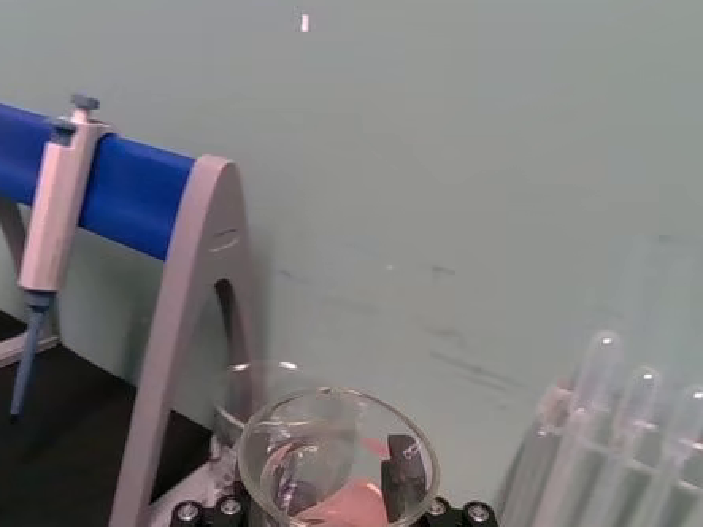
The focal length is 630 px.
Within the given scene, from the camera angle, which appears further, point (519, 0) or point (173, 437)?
point (173, 437)

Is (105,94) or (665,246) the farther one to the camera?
(105,94)

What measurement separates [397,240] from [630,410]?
0.173 metres

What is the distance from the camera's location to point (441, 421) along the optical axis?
1.463 feet

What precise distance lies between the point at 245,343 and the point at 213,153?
154 mm

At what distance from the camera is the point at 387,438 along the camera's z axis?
158 millimetres

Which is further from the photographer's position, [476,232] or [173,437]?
[173,437]

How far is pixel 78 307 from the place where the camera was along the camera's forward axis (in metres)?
0.629

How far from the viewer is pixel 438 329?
430 millimetres

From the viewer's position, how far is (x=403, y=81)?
401 millimetres

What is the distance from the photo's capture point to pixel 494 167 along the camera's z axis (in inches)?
15.16

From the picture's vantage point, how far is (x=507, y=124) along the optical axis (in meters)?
0.375

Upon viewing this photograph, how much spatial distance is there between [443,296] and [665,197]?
14.3cm

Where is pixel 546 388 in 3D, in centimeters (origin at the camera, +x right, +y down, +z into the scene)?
(12.1, 7.8, 40.2)

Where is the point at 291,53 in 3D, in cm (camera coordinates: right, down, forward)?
(-4.3, -14.8, 43.6)

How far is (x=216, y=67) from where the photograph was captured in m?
0.471

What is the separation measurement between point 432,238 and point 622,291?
0.383ft

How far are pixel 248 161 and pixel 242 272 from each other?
98 mm

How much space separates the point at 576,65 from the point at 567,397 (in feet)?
0.608

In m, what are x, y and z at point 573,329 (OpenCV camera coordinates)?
(0.132, 0.039, 0.385)

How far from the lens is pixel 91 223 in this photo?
42.2 cm
